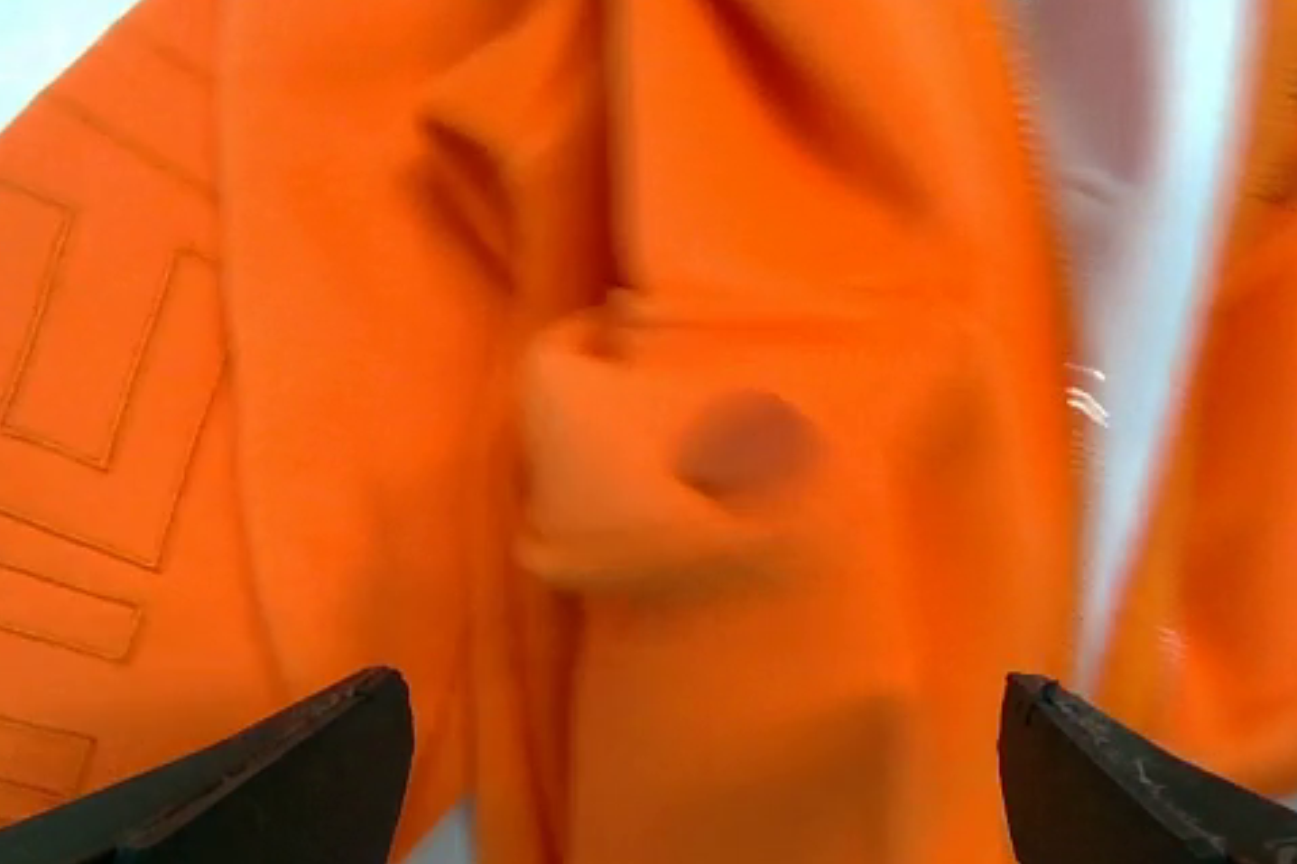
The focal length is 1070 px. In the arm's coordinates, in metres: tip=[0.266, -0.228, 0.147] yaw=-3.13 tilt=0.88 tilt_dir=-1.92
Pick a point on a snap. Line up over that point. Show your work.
Snap: pixel (745, 445)
Where the gripper would land: (544, 619)
Error right in the picture: about 0.033 m
Error up in the picture: about 0.038 m
Picture right, in the arm's axes = (cos(yaw), sin(yaw)) = (cos(-3.13), sin(-3.13)) = (-1.000, -0.012)
Picture up, in the arm's axes = (-sin(yaw), cos(yaw)) = (0.012, -1.000)
Move = error right * picture right + error up * picture up = 0.033 * (-1.000, -0.012) + 0.038 * (0.012, -1.000) = (-0.033, -0.038) m
New position = tip + move = (0.266, -0.228) + (-0.033, -0.038) = (0.233, -0.266) m
Distance to move = sqrt((-0.033)^2 + (-0.038)^2) = 0.050 m
Lined up before the move (within 0.02 m)? 0.050 >= 0.02, so no
